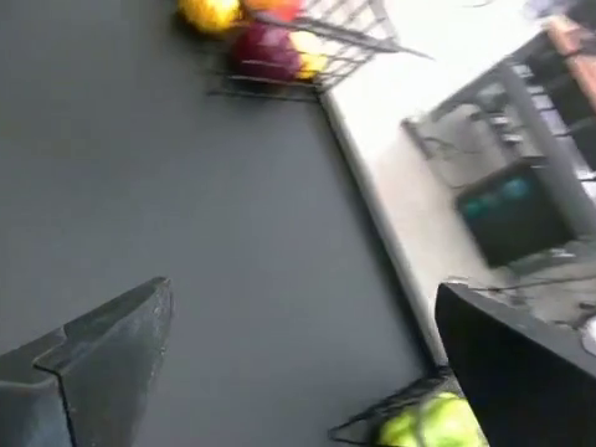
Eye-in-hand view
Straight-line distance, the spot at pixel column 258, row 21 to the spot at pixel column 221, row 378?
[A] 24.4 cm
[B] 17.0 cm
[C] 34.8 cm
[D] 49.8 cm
C
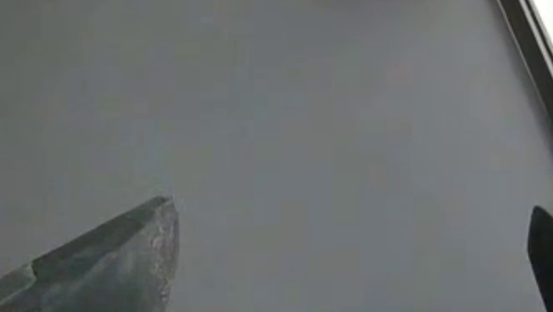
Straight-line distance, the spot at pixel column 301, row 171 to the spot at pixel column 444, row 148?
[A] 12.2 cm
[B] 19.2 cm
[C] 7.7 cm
A
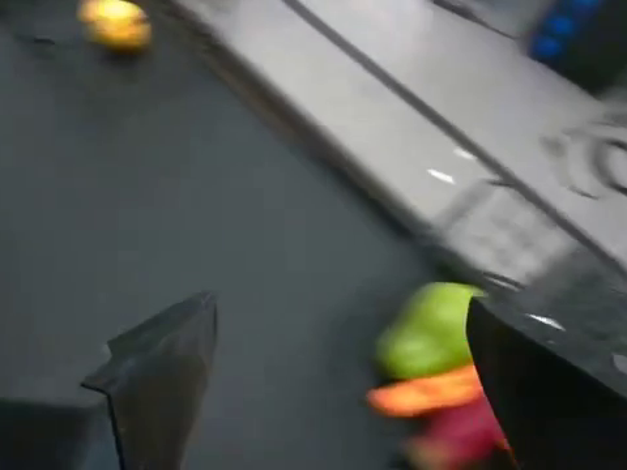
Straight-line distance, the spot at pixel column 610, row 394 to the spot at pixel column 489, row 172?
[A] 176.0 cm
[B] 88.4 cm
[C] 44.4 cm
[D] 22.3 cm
A
